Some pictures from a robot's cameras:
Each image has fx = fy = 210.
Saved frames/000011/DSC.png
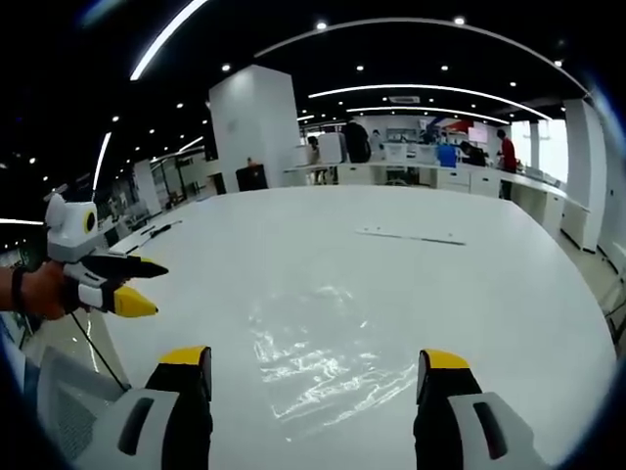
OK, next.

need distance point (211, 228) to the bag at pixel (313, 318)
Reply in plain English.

Approximately 64.0 centimeters.

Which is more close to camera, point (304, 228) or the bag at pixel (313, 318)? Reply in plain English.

Looks like the bag at pixel (313, 318).

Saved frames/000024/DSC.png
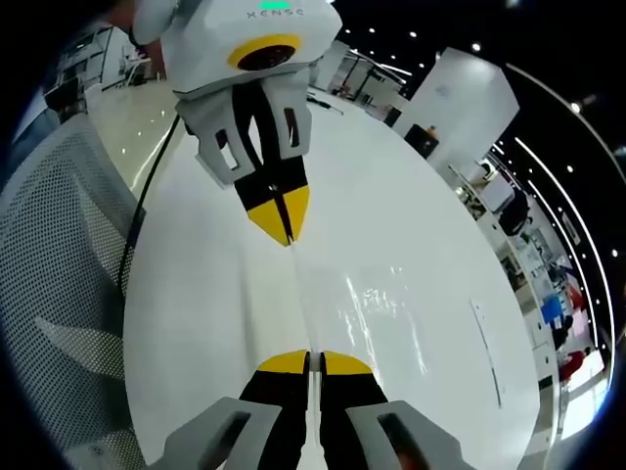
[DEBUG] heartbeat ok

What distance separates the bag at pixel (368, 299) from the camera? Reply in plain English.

That's 25.0 centimeters.

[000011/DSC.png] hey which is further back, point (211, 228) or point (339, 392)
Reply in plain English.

It's point (211, 228).

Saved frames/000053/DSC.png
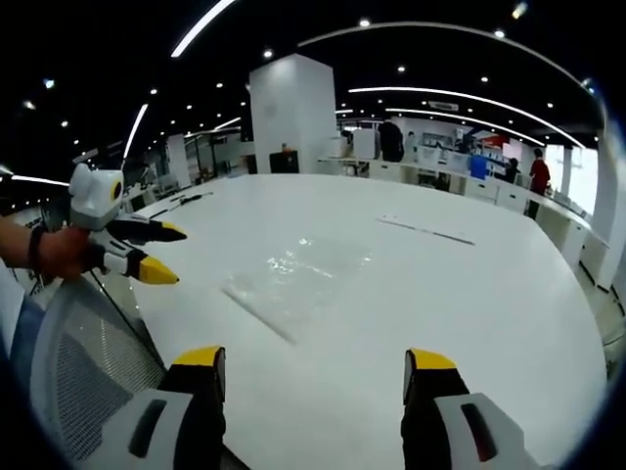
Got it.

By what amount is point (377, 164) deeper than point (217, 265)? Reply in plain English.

My estimate is 185.1 centimeters.

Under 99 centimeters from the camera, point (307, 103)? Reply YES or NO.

NO

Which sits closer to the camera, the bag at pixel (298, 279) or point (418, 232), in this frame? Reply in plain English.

The bag at pixel (298, 279) is in front.

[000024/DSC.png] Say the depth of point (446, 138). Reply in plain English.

The camera is 181.0 centimeters from point (446, 138).

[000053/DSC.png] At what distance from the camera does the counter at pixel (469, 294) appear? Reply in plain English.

I'd say 26.5 centimeters.

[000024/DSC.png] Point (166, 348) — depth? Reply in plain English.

Point (166, 348) sits about 12.8 centimeters away.

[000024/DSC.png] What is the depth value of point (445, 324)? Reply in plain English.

Roughly 28.2 centimeters.

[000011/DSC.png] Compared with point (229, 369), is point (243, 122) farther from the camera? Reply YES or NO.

YES

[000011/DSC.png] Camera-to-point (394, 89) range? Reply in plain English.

Point (394, 89) sits about 406.5 centimeters away.

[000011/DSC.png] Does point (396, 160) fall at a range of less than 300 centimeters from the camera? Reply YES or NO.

YES

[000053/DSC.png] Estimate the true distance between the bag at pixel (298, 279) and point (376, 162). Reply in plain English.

Looks like 229.4 centimeters.

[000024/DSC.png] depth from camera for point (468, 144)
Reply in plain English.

The depth is 172.4 centimeters.

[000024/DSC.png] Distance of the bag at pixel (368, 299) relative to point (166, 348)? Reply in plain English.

The distance is about 23.2 centimeters.

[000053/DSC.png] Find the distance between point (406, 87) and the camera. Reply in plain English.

The camera is 347.4 centimeters from point (406, 87).

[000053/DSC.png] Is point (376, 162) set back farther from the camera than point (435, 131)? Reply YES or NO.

NO

